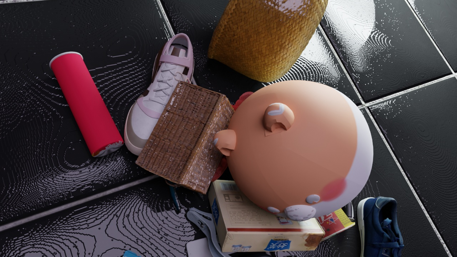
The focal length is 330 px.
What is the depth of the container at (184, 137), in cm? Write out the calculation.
Edge pixels: (211, 90), (170, 181)
Physical size parallel to the image plane: about 20.0 cm
Size in the image = sqrt((211 - 170)^2 + (181 - 90)^2) = 100 px
Depth = focal length * physical size / size in the image = 330 * 20.0 / 100 = 66.0 cm
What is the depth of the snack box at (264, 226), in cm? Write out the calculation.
Edge pixels: (216, 231), (323, 229)
Physical size parallel to the image plane: about 22.5 cm
Size in the image = sqrt((323 - 216)^2 + (231 - 229)^2) = 107 px
Depth = focal length * physical size / size in the image = 330 * 22.5 / 107 = 69.4 cm
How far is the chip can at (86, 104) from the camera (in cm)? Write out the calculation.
Edge pixels: (61, 53), (110, 153)
Physical size parallel to the image plane: about 23.5 cm
Size in the image = sqrt((110 - 61)^2 + (153 - 53)^2) = 111 px
Depth = focal length * physical size / size in the image = 330 * 23.5 / 111 = 69.9 cm
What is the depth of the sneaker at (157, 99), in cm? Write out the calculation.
Edge pixels: (191, 44), (123, 138)
Physical size parallel to the image plane: about 24.8 cm
Size in the image = sqrt((191 - 123)^2 + (138 - 44)^2) = 116 px
Depth = focal length * physical size / size in the image = 330 * 24.8 / 116 = 70.6 cm
